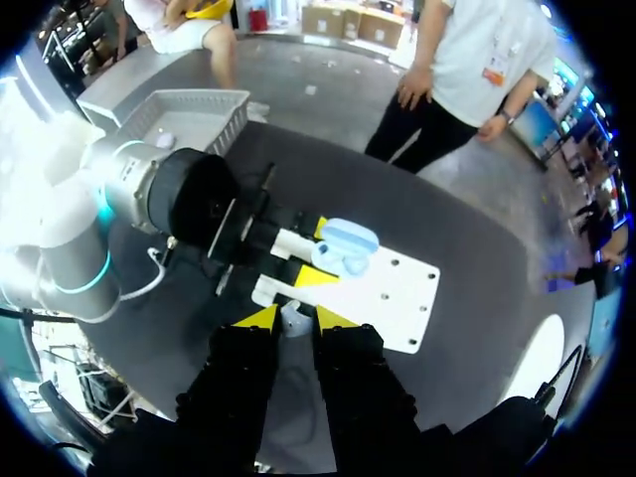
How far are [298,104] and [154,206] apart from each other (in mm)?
1669

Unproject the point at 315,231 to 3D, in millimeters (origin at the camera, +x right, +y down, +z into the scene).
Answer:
(8, -1, 182)

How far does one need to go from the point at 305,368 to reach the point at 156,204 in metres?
0.306

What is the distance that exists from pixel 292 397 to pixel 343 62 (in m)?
2.647

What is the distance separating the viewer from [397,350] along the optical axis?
0.944ft

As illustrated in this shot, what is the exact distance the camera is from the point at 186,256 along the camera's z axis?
327 millimetres

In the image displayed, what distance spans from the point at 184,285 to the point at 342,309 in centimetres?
26.7

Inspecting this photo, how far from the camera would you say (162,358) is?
0.872ft

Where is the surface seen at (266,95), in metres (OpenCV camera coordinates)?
(-0.328, -1.148, 1.487)

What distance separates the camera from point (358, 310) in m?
0.308

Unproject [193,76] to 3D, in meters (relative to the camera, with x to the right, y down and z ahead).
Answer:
(-0.529, -0.735, 0.679)

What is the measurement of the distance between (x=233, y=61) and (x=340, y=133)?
888 millimetres

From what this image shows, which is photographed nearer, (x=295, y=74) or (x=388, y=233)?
(x=388, y=233)

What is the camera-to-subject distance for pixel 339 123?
1392 mm

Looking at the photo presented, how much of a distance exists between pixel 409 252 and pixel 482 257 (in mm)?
207

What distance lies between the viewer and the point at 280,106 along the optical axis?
1437mm

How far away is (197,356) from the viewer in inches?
10.88

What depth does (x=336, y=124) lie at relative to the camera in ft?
4.549

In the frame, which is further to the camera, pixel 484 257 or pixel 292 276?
pixel 484 257

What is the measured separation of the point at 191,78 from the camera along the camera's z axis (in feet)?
2.225

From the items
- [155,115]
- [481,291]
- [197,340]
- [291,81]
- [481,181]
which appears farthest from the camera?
[291,81]

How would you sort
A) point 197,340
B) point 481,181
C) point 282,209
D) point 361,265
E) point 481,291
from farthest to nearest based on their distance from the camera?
1. point 481,181
2. point 481,291
3. point 197,340
4. point 282,209
5. point 361,265

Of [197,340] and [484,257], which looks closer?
[197,340]
